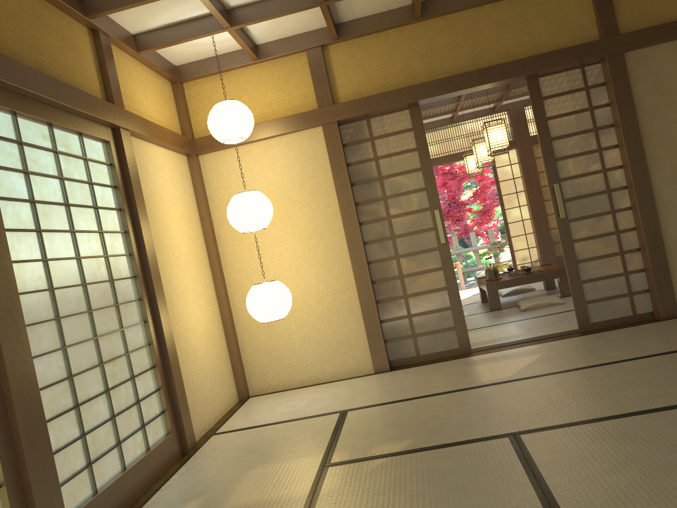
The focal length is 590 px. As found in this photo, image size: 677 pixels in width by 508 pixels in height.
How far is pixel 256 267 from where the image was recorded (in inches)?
208

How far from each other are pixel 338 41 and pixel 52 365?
3.57 m

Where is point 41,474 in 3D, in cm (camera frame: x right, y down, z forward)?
(-126, 93, 249)

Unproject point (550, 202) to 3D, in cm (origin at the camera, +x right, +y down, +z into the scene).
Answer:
(366, -90, 1012)

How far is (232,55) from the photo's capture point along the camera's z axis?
17.0 feet

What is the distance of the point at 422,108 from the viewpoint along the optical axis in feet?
28.7

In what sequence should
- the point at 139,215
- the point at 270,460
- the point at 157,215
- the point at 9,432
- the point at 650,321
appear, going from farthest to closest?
the point at 650,321
the point at 157,215
the point at 139,215
the point at 270,460
the point at 9,432

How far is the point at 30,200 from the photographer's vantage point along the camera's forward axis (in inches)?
114

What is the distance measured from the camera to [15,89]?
2.90m

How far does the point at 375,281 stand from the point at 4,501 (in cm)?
346

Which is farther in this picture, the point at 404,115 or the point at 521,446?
the point at 404,115

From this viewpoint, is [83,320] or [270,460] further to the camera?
[270,460]

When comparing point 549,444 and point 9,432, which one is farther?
point 549,444

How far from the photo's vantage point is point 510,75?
4.90 metres

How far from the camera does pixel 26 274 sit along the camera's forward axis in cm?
278

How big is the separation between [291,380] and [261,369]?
11.5 inches

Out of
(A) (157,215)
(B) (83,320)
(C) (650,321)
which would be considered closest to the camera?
(B) (83,320)

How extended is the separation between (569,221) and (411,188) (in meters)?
1.39

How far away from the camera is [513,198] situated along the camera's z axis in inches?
405

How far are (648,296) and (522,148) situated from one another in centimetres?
552

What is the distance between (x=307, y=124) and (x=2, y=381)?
336 cm

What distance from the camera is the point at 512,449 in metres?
2.82

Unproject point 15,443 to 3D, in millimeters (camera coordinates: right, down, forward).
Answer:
(-1333, 782, 2420)
